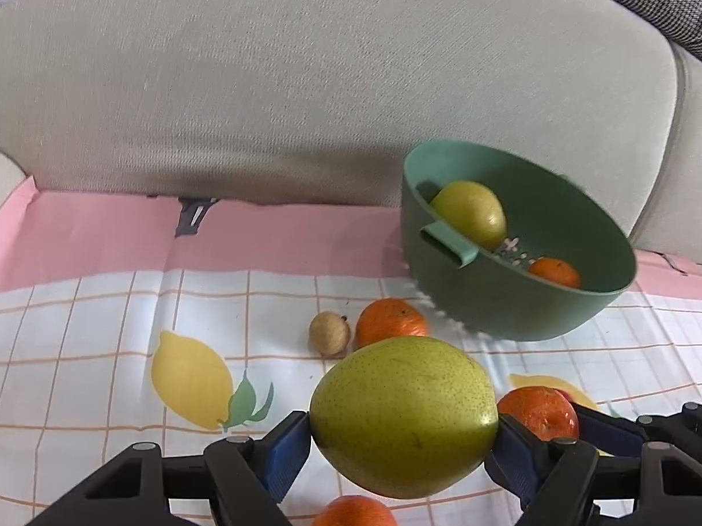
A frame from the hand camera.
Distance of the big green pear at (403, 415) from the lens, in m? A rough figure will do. The camera is 0.12 meters from the big green pear at (403, 415).
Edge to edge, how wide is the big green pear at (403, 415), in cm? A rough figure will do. Around 6 centimeters, I'd say.
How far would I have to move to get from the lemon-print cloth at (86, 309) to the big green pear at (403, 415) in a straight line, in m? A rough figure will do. Around 0.25 meters.
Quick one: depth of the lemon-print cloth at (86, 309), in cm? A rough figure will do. 24 centimeters, roughly.
